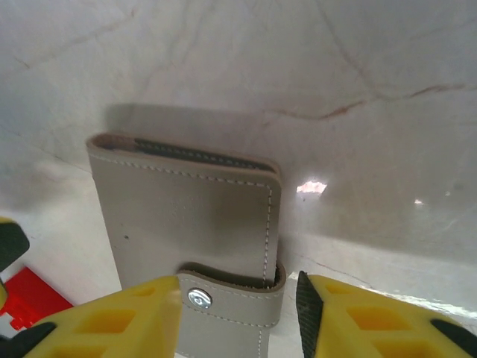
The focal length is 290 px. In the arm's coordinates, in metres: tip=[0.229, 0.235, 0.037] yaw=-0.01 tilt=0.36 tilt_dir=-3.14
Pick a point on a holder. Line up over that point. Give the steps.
Holder: pixel (194, 216)
Where the gripper would land: (250, 268)
Gap right in the image ≈ -0.019 m
Gap up in the image ≈ 0.018 m
Image right, in the arm's axes = (cos(yaw), sin(yaw)) = (cos(-0.01), sin(-0.01)) = (1.000, -0.010)
Image up, in the arm's axes = (-sin(yaw), cos(yaw)) = (0.010, 1.000)
Move = gap right · image right + gap up · image up = -0.019 · (1.000, -0.010) + 0.018 · (0.010, 1.000) = (-0.019, 0.018) m
New position = tip + move = (0.229, 0.235) + (-0.019, 0.018) = (0.210, 0.253) m
Length of the move = √((-0.019)² + 0.018²) = 0.026 m
Lined up before the move (within 0.02 m)? 0.026 ≥ 0.02, so no
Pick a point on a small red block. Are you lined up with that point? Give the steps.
Small red block: pixel (26, 298)
Where the gripper would land: (250, 268)
Gap right in the image ≈ -0.164 m
Gap up in the image ≈ -0.087 m
Image right, in the arm's axes = (cos(yaw), sin(yaw)) = (cos(-0.01), sin(-0.01)) = (1.000, -0.010)
Image up, in the arm's axes = (-sin(yaw), cos(yaw)) = (0.010, 1.000)
Move = gap right · image right + gap up · image up = -0.164 · (1.000, -0.010) + (-0.087) · (0.010, 1.000) = (-0.165, -0.085) m
New position = tip + move = (0.229, 0.235) + (-0.165, -0.085) = (0.064, 0.150) m
Length of the move = √((-0.165)² + (-0.085)²) = 0.186 m
Lined up (within 0.02 m)? 0.186 ≥ 0.02, so no
